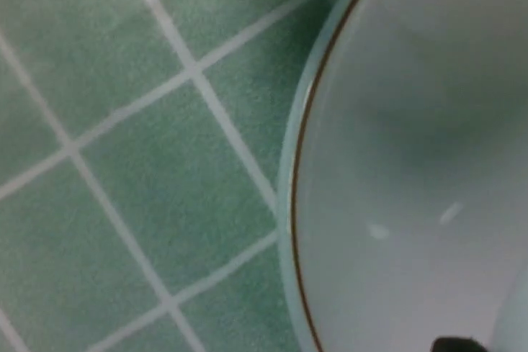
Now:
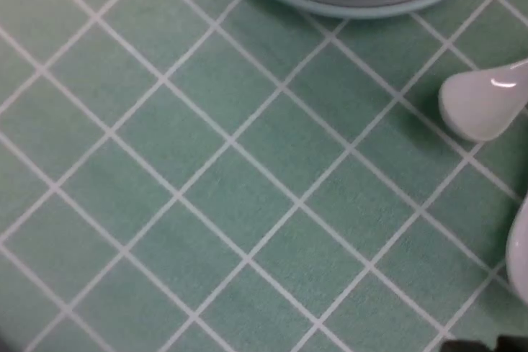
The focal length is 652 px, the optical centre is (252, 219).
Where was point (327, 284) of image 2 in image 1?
out of view
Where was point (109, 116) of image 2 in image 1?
out of view
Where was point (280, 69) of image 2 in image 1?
out of view
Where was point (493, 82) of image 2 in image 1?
out of view
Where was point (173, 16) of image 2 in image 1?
out of view
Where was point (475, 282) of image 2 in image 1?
out of view
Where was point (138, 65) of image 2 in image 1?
out of view
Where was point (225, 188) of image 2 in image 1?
out of view
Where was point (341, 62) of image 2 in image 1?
out of view
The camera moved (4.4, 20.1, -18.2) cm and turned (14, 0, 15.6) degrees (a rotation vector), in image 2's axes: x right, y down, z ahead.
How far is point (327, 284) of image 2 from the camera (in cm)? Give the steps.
Match in image 1: out of view, so can't triangulate
Estimated depth: about 32.7 cm
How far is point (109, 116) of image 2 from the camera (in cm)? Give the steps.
Match in image 1: out of view, so can't triangulate
Estimated depth: about 33.4 cm
